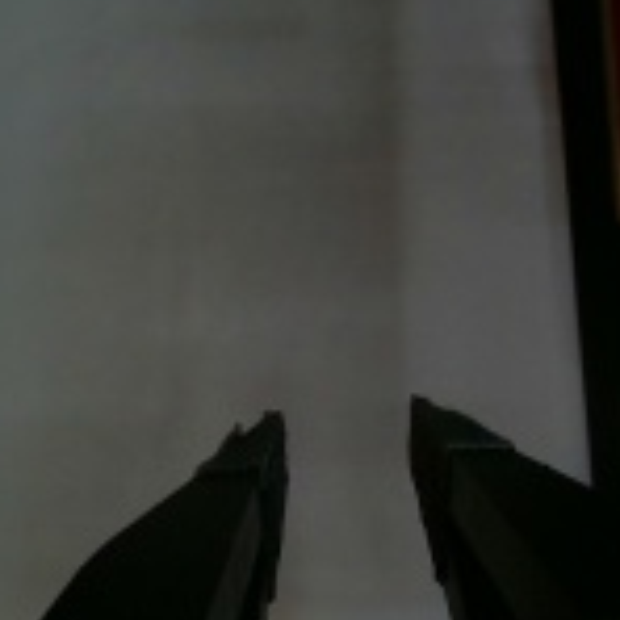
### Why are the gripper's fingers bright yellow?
The gripper's fingers aren't bright yellow; they look black or very dark.

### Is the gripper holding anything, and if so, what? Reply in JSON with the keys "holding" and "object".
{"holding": false, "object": null}

### From the camera, how far is the spot at column 31, row 324? Measure in inches. Leave out the unit.
10.6

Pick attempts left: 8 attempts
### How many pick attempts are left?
There are 8 attempts left.

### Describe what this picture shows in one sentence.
A dim, blurry view shows two dark gripper fingers in front of a plain greyish surface, with a black strip along the right side.

